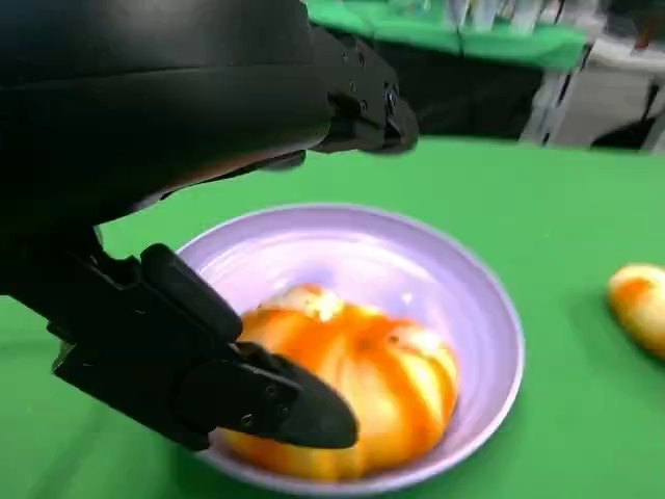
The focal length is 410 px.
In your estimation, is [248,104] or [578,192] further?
[578,192]

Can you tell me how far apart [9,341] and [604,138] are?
4.333 feet

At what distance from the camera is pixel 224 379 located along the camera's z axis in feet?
0.31

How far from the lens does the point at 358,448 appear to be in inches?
5.67

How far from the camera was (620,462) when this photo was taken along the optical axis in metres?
0.18

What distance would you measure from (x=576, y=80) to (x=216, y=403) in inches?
39.35

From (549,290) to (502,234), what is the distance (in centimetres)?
7.1

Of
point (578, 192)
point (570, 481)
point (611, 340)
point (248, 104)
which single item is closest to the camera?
point (248, 104)

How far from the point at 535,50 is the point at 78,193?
949 mm

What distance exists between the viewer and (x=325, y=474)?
0.467ft

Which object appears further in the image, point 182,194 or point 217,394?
point 182,194

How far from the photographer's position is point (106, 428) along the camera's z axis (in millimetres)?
178

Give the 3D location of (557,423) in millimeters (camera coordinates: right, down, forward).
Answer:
(105, 83, 194)

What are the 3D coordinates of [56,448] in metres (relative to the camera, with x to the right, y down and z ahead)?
(-0.118, 0.083, 0.170)

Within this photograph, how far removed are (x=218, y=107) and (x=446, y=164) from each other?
41.7 cm

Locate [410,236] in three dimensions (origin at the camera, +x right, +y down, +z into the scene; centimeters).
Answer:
(5.1, -1.0, 28.7)

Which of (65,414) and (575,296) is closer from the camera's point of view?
(65,414)

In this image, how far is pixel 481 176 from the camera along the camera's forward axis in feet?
1.42

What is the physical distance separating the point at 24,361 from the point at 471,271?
0.25 m

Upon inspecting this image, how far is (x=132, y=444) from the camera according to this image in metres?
0.17

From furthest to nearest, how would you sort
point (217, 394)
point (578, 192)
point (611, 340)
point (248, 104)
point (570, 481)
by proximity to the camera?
point (578, 192) → point (611, 340) → point (570, 481) → point (217, 394) → point (248, 104)

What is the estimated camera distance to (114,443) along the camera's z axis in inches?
6.77

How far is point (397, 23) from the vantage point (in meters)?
0.83
